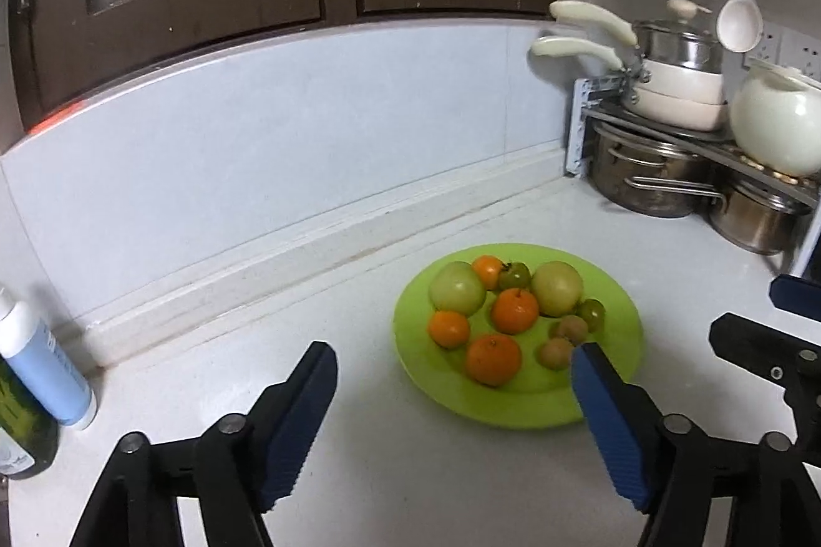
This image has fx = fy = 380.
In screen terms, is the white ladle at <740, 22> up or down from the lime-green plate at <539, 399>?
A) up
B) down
A)
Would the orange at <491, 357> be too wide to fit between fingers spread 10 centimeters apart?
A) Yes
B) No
B)
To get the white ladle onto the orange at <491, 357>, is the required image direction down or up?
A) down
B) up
A)
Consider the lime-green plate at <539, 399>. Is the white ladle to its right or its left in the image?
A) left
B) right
B)
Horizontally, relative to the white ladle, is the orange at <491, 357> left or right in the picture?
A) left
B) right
A)
